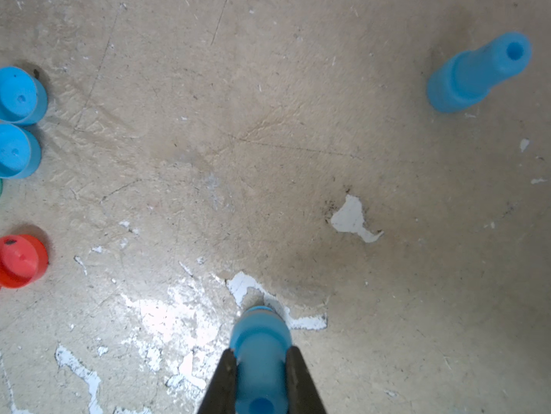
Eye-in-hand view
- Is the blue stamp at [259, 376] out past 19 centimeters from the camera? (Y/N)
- N
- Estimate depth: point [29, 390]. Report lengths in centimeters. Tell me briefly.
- Point [29, 390] is at a depth of 13.4 centimeters.
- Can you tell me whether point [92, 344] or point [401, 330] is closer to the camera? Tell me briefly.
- Depth-wise, of point [92, 344] and point [401, 330], the nearer is point [92, 344].
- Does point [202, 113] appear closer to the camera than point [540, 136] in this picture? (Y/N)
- Y
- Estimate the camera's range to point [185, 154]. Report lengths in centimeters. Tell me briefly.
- Relative to the camera, point [185, 154] sits at a depth of 14.2 centimeters.
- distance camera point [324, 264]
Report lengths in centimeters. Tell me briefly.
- The distance from the camera to point [324, 264] is 15.3 centimeters.
